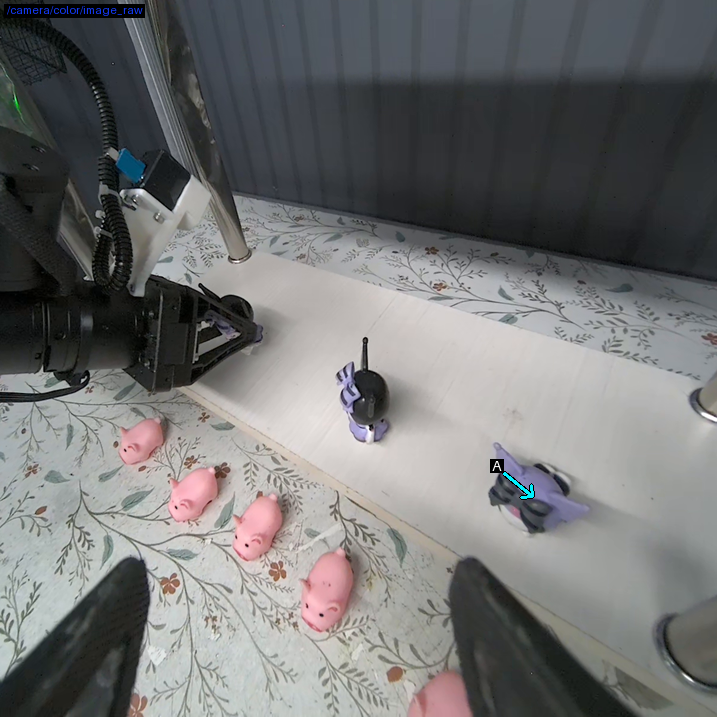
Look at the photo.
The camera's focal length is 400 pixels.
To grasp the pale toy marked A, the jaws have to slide right.
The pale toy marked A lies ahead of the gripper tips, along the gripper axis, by 0.10 metres.
